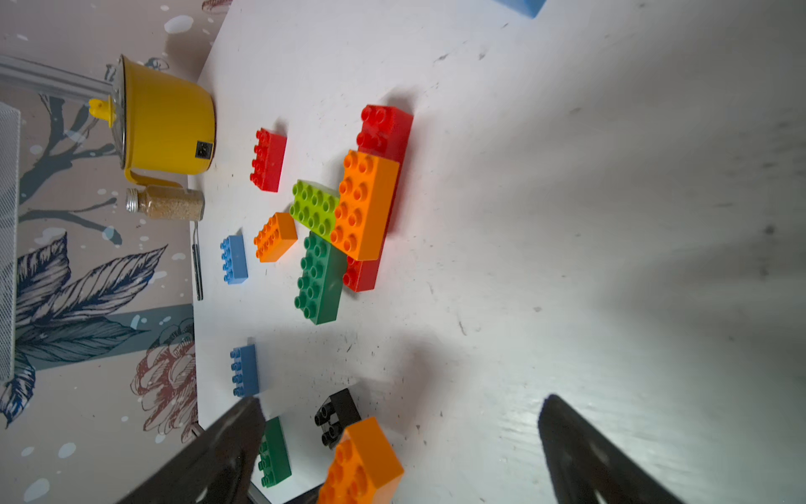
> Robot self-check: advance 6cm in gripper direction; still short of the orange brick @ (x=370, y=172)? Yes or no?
yes
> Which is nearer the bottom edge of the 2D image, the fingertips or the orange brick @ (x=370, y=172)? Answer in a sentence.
The fingertips are closer to the bottom edge than the orange brick @ (x=370, y=172).
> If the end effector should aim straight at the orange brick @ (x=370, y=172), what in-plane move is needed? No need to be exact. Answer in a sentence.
For a straight-on approach to the orange brick @ (x=370, y=172), shift the end effector 2cm to the left and 5cm up.
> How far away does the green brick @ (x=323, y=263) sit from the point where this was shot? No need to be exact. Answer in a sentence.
The green brick @ (x=323, y=263) sits 22cm from the camera.
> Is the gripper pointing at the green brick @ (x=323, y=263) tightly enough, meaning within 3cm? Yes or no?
no
